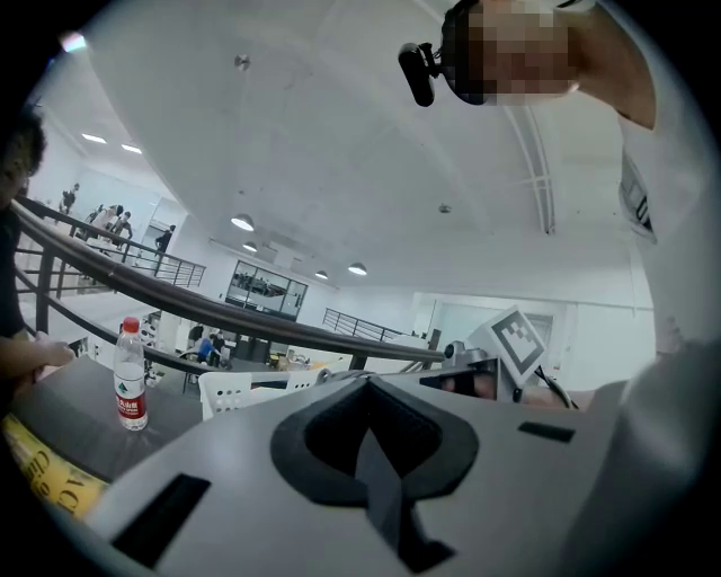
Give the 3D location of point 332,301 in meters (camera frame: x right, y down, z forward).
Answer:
(-1.184, 0.419, 6.624)

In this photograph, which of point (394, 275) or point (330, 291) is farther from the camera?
point (330, 291)

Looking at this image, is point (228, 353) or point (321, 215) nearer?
point (321, 215)

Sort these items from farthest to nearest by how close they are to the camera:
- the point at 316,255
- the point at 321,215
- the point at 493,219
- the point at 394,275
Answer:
the point at 316,255, the point at 394,275, the point at 321,215, the point at 493,219

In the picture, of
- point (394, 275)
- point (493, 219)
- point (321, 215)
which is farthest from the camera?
point (394, 275)

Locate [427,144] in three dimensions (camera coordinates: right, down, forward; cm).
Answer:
(88.1, -199.5, 180.1)

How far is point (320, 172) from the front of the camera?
268.6 cm

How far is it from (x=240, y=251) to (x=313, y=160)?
5.047 metres

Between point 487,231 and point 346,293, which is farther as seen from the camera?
point 346,293

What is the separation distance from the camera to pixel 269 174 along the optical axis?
2757 mm

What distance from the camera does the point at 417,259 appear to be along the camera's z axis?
14.620 ft

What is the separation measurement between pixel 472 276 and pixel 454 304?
1.688 metres

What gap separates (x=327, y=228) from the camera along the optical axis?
4.370 m

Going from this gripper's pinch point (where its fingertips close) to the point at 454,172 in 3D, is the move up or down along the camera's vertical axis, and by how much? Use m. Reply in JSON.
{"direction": "up", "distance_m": 1.837}

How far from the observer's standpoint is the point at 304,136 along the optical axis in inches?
78.96

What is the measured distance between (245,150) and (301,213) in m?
1.948

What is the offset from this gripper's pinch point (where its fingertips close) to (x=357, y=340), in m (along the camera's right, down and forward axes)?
(-0.030, 0.162, 0.602)

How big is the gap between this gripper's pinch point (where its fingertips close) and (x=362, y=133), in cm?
288.1

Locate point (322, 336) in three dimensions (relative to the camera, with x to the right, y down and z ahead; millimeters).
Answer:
(-151, 172, 617)

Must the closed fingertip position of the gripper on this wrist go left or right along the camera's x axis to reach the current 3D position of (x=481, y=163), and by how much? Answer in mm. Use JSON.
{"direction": "right", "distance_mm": 1660}

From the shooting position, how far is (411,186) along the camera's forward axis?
257.6 cm

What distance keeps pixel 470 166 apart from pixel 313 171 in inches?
102.75

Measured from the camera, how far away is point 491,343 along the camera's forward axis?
128 mm

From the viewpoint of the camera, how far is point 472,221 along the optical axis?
2.841 metres

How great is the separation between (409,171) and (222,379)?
10.097 feet

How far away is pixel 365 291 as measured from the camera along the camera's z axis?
6014 millimetres

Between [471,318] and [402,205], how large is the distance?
11.897 feet
